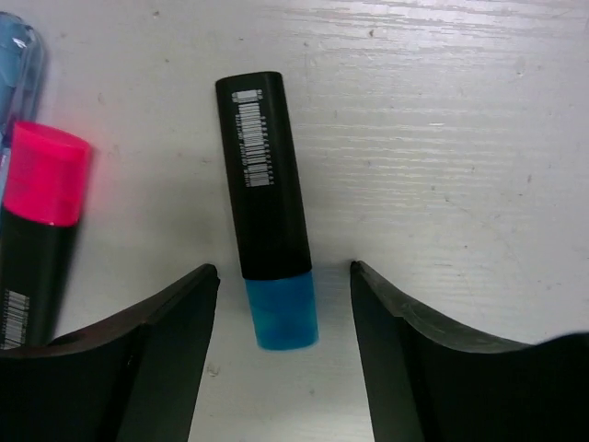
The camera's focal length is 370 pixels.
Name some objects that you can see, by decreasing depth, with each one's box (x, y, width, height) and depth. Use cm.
1. black and pink highlighter: [0, 122, 92, 227], 13.3 cm
2. black and blue highlighter: [216, 72, 102, 278], 13.2 cm
3. clear blue pen: [0, 12, 45, 190], 12.7 cm

